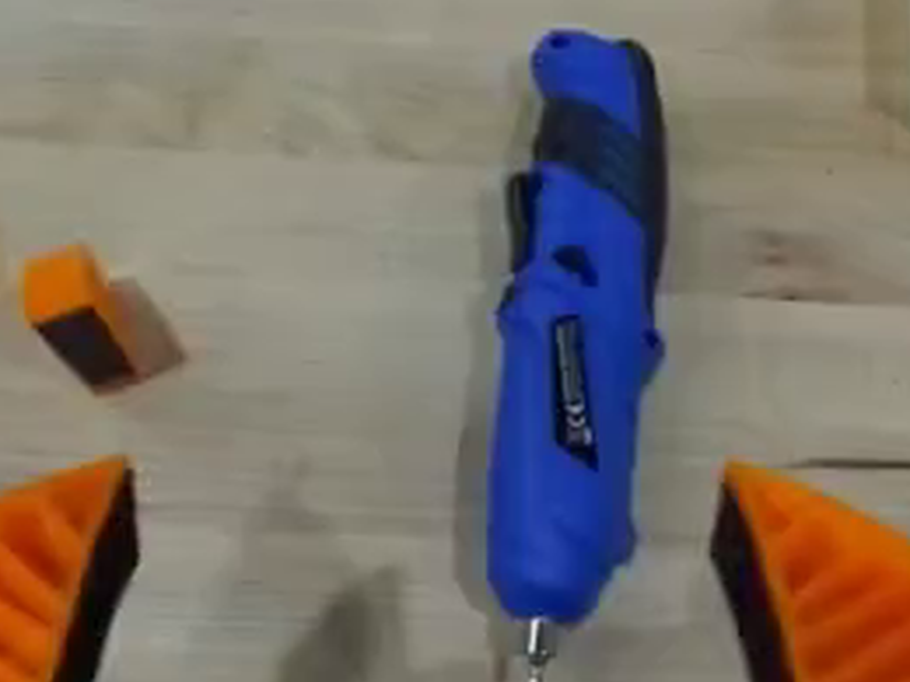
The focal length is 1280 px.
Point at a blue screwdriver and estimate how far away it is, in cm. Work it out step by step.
Pixel: (589, 197)
Endpoints: (562, 626), (596, 35)
Size in pixels = √((596 - 562)² + (626 - 35)²) = 592 px
True size ≈ 20.1 cm
Depth = focal length · true size / size in pixels = 1280 · 20.1 / 592 = 43.5 cm
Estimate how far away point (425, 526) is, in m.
0.44
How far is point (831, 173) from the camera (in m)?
0.47
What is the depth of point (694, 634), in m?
0.43
